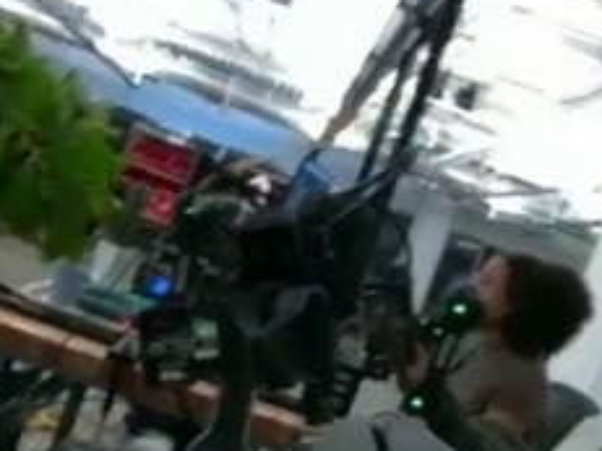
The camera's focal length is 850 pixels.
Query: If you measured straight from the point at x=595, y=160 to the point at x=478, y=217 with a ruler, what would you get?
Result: approximately 74.0 cm
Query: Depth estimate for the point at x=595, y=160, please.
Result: approximately 490.0 cm
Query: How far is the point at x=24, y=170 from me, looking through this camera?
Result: approximately 59.3 cm
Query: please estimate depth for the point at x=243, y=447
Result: approximately 76.5 cm
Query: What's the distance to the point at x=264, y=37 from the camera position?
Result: approximately 501.6 cm
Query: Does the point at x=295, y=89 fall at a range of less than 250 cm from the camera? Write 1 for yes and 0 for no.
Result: 0
